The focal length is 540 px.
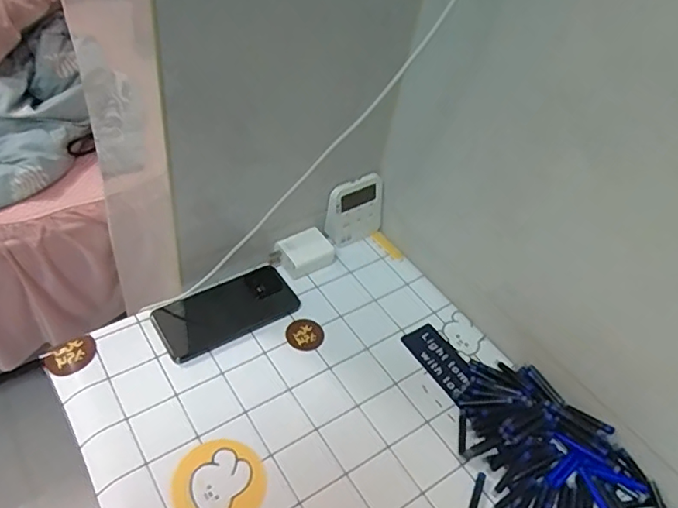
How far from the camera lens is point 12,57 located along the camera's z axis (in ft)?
3.463

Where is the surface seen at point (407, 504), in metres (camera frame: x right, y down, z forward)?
(0.059, 0.217, 0.477)

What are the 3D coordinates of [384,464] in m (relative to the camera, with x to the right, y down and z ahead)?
(0.041, 0.192, 0.499)

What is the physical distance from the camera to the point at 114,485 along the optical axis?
1.473 ft

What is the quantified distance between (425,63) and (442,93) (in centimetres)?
3.7

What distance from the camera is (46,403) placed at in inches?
49.42

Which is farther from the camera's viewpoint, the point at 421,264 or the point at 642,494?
the point at 421,264

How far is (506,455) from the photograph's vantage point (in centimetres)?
51.4

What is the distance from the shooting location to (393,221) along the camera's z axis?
2.262 ft

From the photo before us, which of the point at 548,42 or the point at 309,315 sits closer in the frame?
the point at 548,42

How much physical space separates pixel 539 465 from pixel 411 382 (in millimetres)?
135

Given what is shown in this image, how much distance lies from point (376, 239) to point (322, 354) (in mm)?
192

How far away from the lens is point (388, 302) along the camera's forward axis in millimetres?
632

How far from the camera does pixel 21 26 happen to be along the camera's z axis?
1.029 metres

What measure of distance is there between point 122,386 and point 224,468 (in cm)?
13.0

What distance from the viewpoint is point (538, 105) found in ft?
1.528

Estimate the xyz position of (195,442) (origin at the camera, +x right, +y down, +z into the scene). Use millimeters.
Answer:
(-130, 171, 483)

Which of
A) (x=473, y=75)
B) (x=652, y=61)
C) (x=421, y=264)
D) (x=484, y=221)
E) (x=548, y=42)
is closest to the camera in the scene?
(x=652, y=61)

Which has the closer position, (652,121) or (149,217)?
(652,121)

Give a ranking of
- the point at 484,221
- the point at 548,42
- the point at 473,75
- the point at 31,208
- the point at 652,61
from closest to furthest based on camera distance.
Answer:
the point at 652,61 → the point at 548,42 → the point at 473,75 → the point at 484,221 → the point at 31,208

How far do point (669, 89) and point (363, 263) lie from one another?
1.191 ft

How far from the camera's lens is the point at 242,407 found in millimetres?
514

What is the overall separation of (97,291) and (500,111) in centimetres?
91.0
